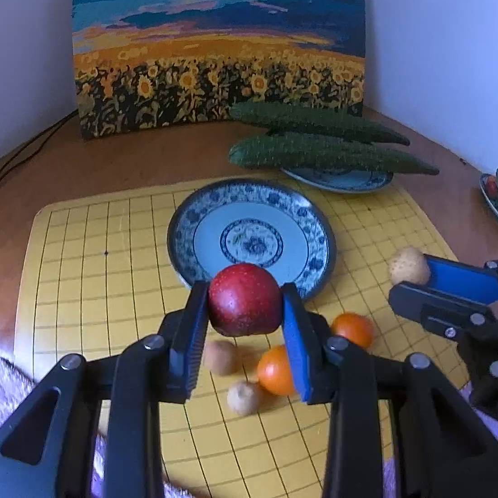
Q1. Suppose a robot must pull the yellow grid board at (100, 284), not push it, so it ends up further off-centre in the image. Which side of the yellow grid board at (100, 284) should the gripper hold, left or right?
A1. Left.

Q2. Would the red apple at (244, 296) need a longer hook than the sunflower painting to pull it in to the camera?
A2. No.

